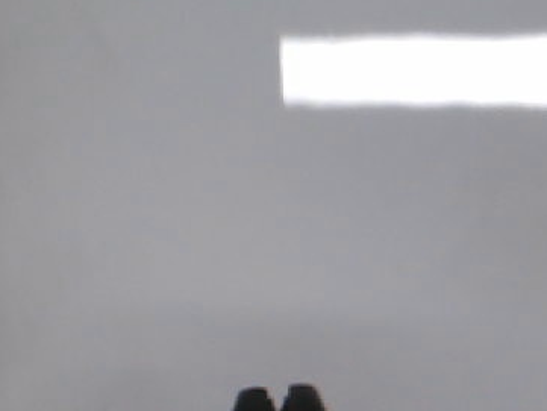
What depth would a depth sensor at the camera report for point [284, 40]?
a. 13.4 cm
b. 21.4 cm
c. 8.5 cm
b. 21.4 cm

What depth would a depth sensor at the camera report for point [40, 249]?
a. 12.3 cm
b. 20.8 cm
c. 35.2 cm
b. 20.8 cm

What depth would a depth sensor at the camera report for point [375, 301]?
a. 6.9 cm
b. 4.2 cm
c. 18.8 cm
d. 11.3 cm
c. 18.8 cm

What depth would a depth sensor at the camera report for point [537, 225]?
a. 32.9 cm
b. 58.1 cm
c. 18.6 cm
c. 18.6 cm

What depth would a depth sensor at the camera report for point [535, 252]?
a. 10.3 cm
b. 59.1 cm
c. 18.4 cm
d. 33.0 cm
c. 18.4 cm

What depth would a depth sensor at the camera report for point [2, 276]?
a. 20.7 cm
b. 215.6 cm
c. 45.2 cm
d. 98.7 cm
a. 20.7 cm

